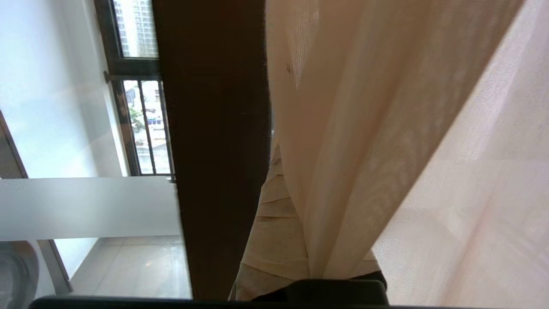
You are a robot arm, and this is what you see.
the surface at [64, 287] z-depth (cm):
137.1
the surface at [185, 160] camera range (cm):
27.1
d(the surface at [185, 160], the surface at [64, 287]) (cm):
158.3
